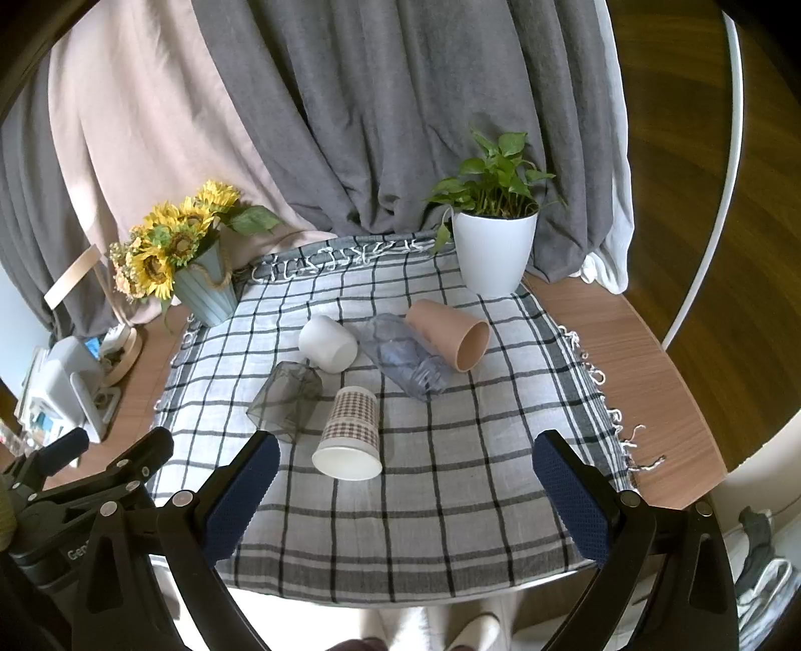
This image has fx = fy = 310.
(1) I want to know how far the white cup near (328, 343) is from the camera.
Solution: around 0.399 m
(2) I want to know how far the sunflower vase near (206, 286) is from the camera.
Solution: around 0.482 m
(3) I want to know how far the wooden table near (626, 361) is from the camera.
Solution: around 0.385 m
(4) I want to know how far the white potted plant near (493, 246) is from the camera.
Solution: around 0.429 m
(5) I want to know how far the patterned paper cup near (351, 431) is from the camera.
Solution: around 0.297 m
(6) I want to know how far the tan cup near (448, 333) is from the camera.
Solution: around 0.377 m
